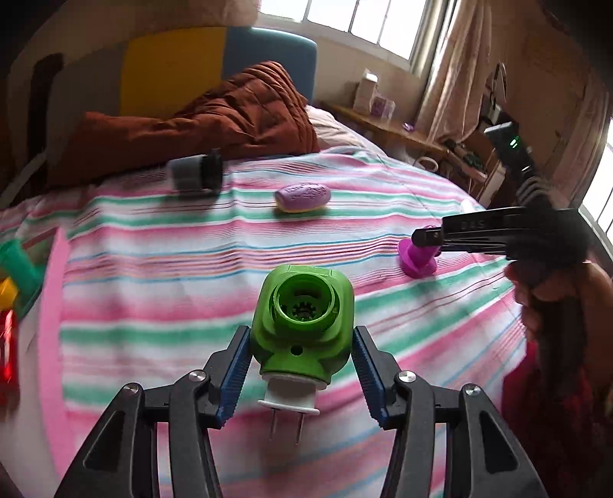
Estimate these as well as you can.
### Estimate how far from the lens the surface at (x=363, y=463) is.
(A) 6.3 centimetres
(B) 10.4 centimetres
B

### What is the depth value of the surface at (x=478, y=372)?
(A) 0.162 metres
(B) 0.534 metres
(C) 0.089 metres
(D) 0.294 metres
A

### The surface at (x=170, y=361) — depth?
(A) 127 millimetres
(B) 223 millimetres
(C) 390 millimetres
A

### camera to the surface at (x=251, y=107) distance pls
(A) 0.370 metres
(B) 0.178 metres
A

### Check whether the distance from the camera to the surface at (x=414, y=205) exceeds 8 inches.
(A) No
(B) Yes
B

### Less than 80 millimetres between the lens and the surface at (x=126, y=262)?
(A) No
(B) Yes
A

